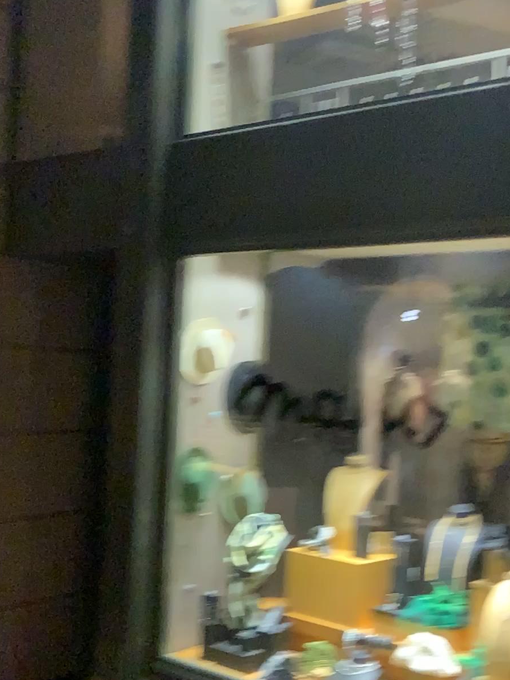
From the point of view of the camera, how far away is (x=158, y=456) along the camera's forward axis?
4.01 m

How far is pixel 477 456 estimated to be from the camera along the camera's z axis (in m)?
4.48

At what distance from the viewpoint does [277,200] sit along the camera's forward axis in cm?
368

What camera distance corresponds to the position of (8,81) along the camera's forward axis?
4.76 metres

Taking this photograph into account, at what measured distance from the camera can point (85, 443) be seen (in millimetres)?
4813

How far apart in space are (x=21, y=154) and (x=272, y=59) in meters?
1.38

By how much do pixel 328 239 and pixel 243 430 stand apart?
1.29 metres

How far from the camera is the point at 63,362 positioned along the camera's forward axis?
479 cm

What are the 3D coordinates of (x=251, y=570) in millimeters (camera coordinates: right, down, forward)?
(-15, 1046, 4067)

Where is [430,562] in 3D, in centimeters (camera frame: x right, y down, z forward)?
(78, 99, 402)

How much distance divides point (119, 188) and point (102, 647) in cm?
209

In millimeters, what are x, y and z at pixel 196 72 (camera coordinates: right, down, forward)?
(-265, -1199, 4125)

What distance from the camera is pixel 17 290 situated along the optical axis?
477 centimetres

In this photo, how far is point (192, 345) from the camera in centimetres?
419

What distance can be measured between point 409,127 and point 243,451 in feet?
6.11

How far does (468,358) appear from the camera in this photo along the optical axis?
4.59 m

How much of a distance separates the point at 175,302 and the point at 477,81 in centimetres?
160
